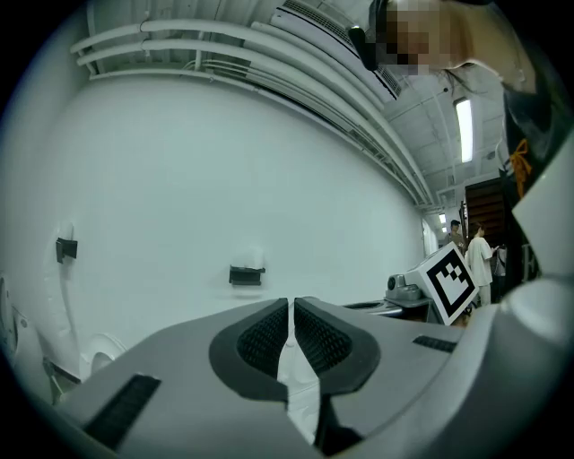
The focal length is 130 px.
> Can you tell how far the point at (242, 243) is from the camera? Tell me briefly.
The depth is 73.8 centimetres.
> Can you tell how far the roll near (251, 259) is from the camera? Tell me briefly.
The depth is 75.0 centimetres.
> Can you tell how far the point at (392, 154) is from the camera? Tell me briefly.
The depth is 141.7 centimetres.
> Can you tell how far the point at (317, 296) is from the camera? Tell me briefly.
The depth is 92.8 centimetres.
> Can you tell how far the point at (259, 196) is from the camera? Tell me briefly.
The depth is 82.7 centimetres.
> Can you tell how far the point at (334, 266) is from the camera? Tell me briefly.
The depth is 104.7 centimetres.
